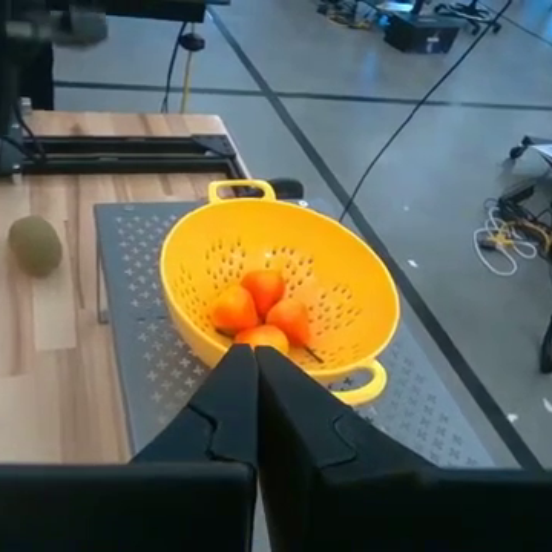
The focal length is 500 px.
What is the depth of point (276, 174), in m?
2.454
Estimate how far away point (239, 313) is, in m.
0.340
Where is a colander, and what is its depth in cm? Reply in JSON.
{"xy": [238, 236], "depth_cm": 37.4}
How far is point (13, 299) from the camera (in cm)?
54.7
